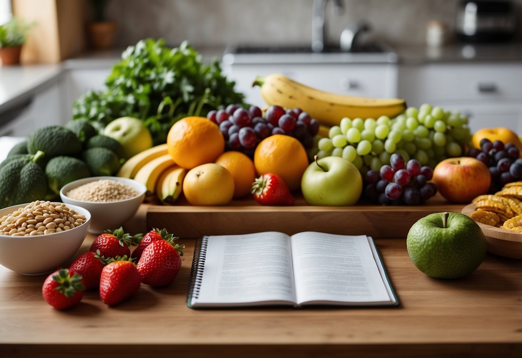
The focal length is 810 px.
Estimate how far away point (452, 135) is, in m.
1.102
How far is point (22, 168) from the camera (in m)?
0.985
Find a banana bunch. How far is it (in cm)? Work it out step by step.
Position in the image: (324, 101)
Edges: (252, 84), (402, 112)
Span in the image = sqrt((402 - 252)^2 + (112 - 84)^2) = 153 px
Real span: about 22.0 cm
Depth = focal length * real span / span in the image = 810 * 22.0 / 153 = 116.5 cm
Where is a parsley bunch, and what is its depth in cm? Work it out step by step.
Position in the image: (157, 88)
Edges: (74, 103), (234, 82)
Span in the image = sqrt((234 - 74)^2 + (103 - 82)^2) = 161 px
Real span: about 24.1 cm
Depth = focal length * real span / span in the image = 810 * 24.1 / 161 = 121.2 cm
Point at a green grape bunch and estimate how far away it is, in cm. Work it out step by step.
Position in the image: (399, 137)
Edges: (317, 146), (470, 130)
Span in the image = sqrt((470 - 317)^2 + (146 - 130)^2) = 154 px
Real span: about 20.4 cm
Depth = focal length * real span / span in the image = 810 * 20.4 / 154 = 107.3 cm
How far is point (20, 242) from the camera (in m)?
0.852
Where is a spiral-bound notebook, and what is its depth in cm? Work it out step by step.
Position in the image: (288, 271)
Edges: (191, 271), (386, 272)
Span in the image = sqrt((386 - 191)^2 + (272 - 271)^2) = 195 px
Real span: about 21.2 cm
Depth = focal length * real span / span in the image = 810 * 21.2 / 195 = 88.1 cm
